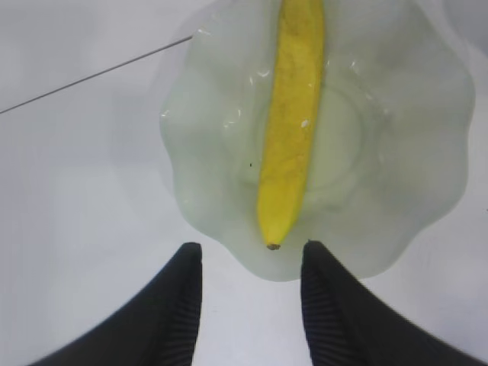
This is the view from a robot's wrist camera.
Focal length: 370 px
- how much to nudge the hand left or right for the yellow banana at (290, 130)
(Unit: cm)
- right 3.1 centimeters
- how far till the fingertips are even with the yellow banana at (290, 130)
(Unit: cm)
- 17.6 centimeters
- Side offset from my fingertips to the pale green wavy plate at (396, 152)? (Unit: cm)
- right 11.5 centimeters
- Say the depth of the pale green wavy plate at (396, 152). (Unit: cm)
- 29.3 centimeters
